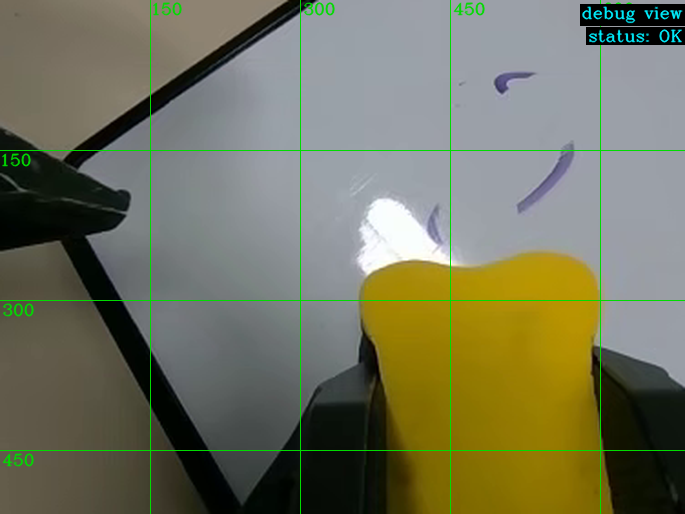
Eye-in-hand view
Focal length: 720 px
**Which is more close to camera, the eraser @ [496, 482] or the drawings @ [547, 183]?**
the eraser

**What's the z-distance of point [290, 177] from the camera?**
13.1 cm

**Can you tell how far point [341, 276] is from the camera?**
12.3 cm

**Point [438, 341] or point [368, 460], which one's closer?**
point [368, 460]

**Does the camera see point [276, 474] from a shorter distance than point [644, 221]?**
yes

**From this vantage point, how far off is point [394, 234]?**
12.5 cm

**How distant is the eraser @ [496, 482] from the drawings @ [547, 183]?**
6.0 cm

